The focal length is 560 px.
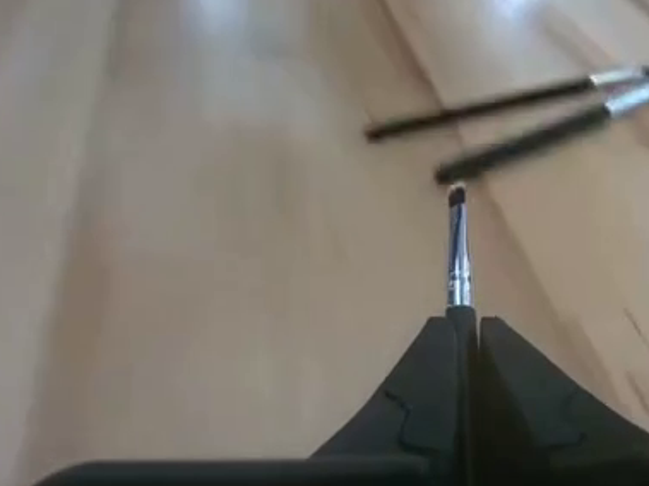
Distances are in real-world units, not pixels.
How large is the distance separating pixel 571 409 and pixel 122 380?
0.116 m

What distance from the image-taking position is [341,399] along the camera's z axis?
13.9 centimetres

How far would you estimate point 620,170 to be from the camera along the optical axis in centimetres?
19.3

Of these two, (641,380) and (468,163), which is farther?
(468,163)

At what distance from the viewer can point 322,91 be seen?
23.8 cm

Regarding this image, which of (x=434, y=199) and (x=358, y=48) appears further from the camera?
(x=358, y=48)

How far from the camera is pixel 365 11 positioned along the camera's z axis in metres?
0.290

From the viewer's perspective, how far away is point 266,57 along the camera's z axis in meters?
0.259

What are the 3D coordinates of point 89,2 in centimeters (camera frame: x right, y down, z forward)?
(-11.8, -12.3, 30.4)

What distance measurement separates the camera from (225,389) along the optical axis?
5.65 inches

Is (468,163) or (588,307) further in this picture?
(468,163)

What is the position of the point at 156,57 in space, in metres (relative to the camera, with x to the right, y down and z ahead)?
(-0.074, -0.083, 0.263)

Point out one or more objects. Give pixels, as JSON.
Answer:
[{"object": "metal collar", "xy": [461, 288]}]

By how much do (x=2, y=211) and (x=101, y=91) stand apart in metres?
0.072

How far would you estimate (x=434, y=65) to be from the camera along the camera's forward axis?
24.9 centimetres

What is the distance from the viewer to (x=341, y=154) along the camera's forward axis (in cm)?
20.7

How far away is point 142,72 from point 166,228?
10.1cm

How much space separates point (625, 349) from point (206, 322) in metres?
0.115
